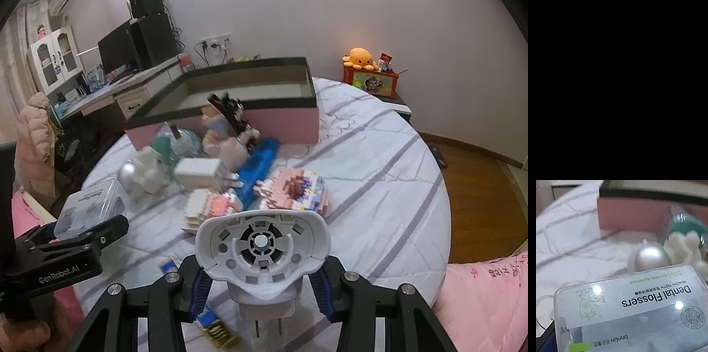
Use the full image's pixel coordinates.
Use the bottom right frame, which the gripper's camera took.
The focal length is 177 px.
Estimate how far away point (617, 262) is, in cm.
19.0
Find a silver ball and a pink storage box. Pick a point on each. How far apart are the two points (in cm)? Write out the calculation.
Silver ball: pixel (650, 258), depth ≈ 14.9 cm
Pink storage box: pixel (672, 194), depth ≈ 19.3 cm
Difference across the image ≈ 8.4 cm
Depth difference = 19.3 − 14.9 = 4.4 cm
Straight-line distance = √(difference across the image² + depth difference²) = √(8.4² + 4.4²) = 9.5 cm
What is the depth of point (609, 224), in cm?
22.5
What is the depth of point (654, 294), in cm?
9.6
